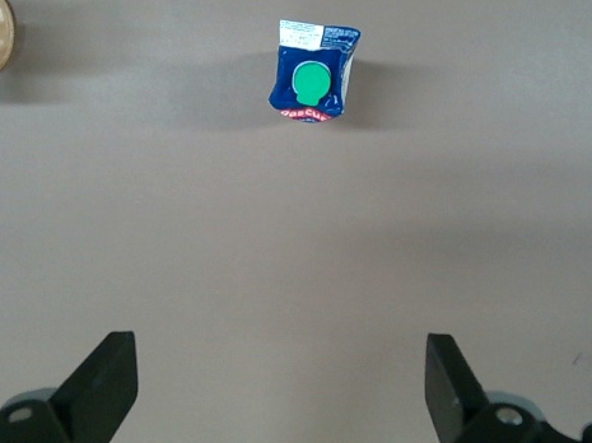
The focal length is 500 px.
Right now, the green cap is 0.290 meters from the gripper tips.
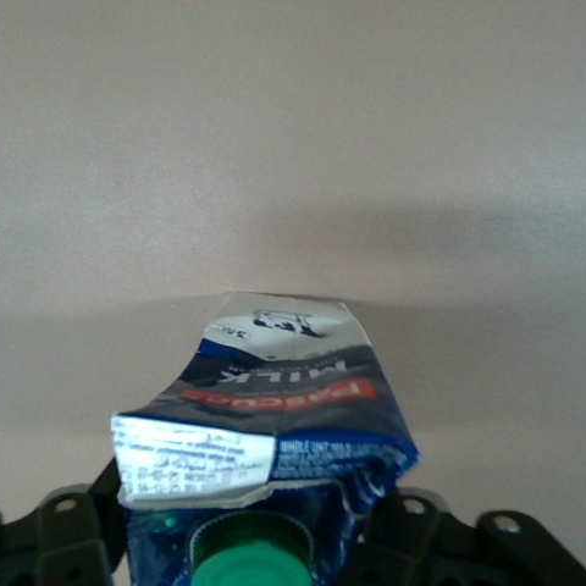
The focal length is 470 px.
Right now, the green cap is 0.056 meters from the gripper tips.
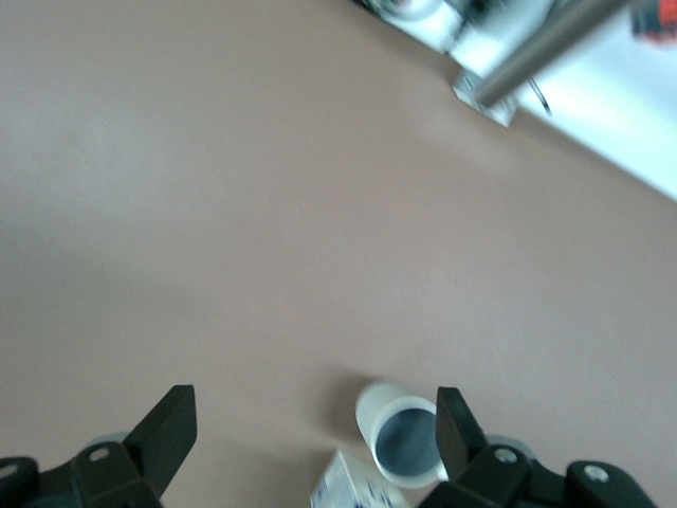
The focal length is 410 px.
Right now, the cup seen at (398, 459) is 0.325 meters from the gripper tips.
